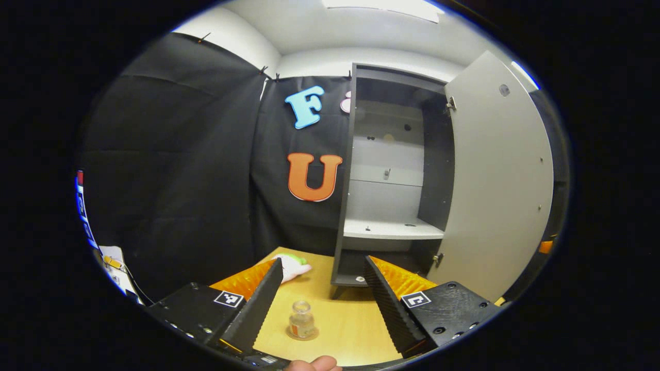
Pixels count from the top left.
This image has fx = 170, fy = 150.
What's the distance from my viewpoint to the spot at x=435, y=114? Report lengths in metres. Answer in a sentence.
The camera is 0.486 meters from the spot at x=435, y=114.

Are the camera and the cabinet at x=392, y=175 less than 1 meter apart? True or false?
True

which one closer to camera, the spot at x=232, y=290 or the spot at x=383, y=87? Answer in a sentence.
The spot at x=232, y=290 is nearer the lens.

